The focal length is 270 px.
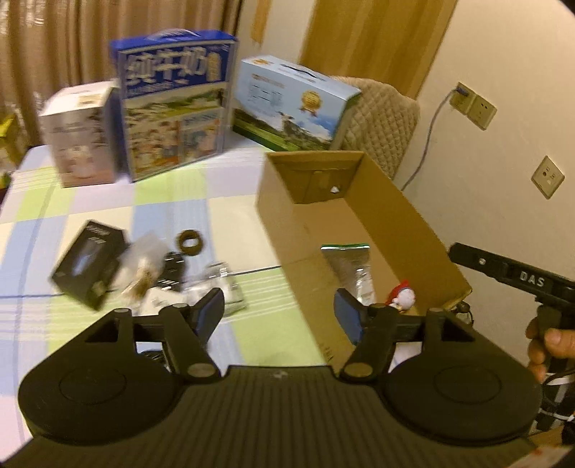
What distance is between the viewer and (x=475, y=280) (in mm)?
723

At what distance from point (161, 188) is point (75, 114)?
0.233m

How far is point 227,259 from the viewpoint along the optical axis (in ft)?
1.416

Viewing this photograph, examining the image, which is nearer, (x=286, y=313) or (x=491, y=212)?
(x=286, y=313)

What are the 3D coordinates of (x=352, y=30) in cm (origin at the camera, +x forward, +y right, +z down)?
(57.1, 19.6, -54.3)

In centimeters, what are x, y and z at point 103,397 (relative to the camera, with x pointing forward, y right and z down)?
(4.2, -4.0, 3.8)

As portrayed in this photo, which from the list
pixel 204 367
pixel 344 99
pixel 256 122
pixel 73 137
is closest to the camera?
pixel 204 367

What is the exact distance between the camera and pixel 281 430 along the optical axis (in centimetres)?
4.2

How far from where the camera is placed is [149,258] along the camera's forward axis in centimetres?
35.2

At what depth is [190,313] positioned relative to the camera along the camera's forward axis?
108 millimetres

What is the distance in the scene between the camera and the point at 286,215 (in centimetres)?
38.3

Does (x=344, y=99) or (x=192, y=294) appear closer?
(x=192, y=294)

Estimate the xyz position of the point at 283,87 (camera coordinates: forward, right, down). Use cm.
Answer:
(53.9, 0.5, -31.3)

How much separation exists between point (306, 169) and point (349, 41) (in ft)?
1.486

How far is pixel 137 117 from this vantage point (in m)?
0.395

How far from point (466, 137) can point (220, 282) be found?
84.2 centimetres

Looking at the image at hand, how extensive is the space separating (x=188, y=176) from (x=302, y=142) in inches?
10.67

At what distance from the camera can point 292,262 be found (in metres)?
0.390

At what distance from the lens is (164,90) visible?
1.291 ft

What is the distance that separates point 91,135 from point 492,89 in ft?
3.403

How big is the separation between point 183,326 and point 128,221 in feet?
1.383

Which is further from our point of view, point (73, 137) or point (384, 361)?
point (73, 137)

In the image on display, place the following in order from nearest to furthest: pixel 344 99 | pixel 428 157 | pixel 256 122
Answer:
pixel 344 99 → pixel 256 122 → pixel 428 157
